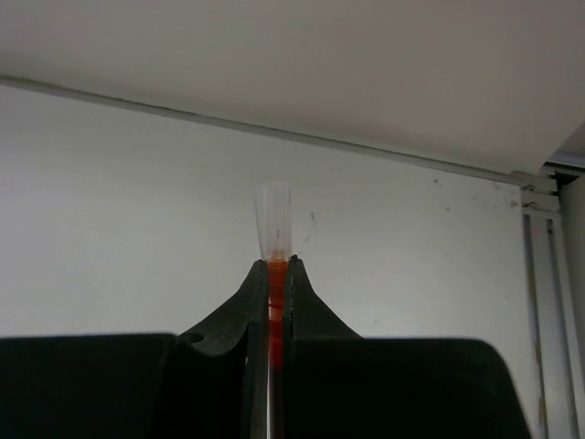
<question>Next, the distance between the point at (348,17) and the point at (447,217). Answer in meters.</question>
<answer>0.263 m.</answer>
<question>Calculate the distance from the point at (491,371) to the point at (468,143). Answer in meters.</question>
<answer>0.514 m.</answer>
<question>From where this photo was taken, how far away is the point at (491,371)? Answer in meters.</question>
<answer>0.032 m.</answer>
<question>Depth to the point at (85,25), please. Answer in meters.</question>
<answer>0.478 m.</answer>
<question>Would you say the point at (468,143) sits under 0.2 m away from the camera? True or false?</question>
<answer>False.</answer>
<question>Where along the depth axis is the point at (503,40), counting from the camera? Answer in meters.</question>
<answer>0.359 m.</answer>
